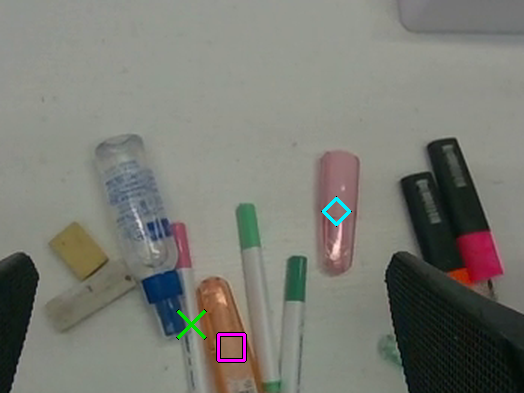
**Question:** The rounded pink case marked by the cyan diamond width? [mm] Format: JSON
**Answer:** {"result_mm": 26}

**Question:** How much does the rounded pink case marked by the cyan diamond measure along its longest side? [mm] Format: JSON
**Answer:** {"result_mm": 85}

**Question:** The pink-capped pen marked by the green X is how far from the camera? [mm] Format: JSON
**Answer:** {"result_mm": 367}

